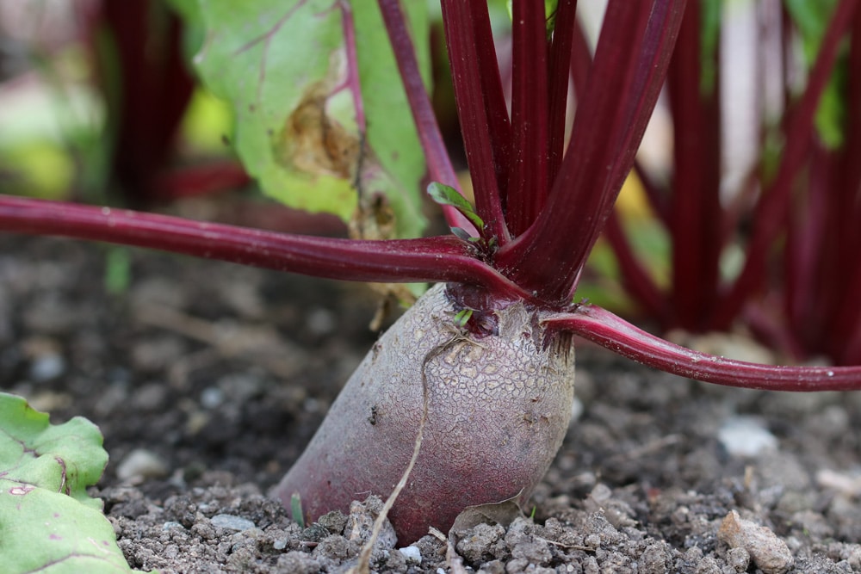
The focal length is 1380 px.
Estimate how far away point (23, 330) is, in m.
0.536
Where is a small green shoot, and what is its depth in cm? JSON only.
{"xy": [455, 202], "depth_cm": 34.9}
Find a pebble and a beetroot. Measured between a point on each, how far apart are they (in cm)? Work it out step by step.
Pebble: at (746, 436), depth: about 45.8 cm
Beetroot: at (462, 419), depth: about 34.4 cm
Offset in the image plane: about 9.8 cm
Depth offset = 45.8 - 34.4 = 11.4 cm
Total distance = sqrt(offset in the image plane^2 + depth offset^2) = sqrt(9.8^2 + 11.4^2) = 15.0 cm
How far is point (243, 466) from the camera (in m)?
0.422
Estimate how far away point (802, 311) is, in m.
0.532
